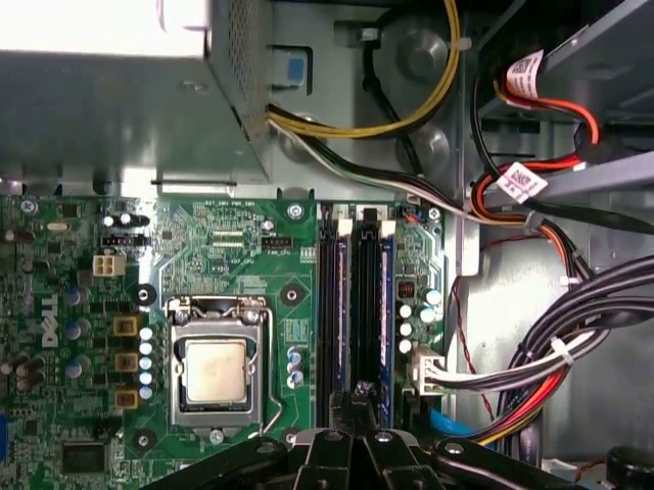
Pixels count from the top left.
Need depth of the point at column 267, row 99 from the camera. Measure in centimetres. Answer in JSON. -> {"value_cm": 19.2}
Please report the distance between the lens and the green board at column 235, row 265. Measure in centimetres. Answer in JSON. -> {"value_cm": 20.9}
How far is the green board at column 235, row 265 to the point at column 267, row 99, in centimetres? Answer in JSON. -> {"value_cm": 8.4}
depth from camera for the point at column 346, row 468
Measure in centimetres. Answer in JSON. -> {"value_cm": 8.8}
Looking at this photo, what's the depth of the point at column 355, row 444, in centimetres? Answer in JSON. -> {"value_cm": 11.3}
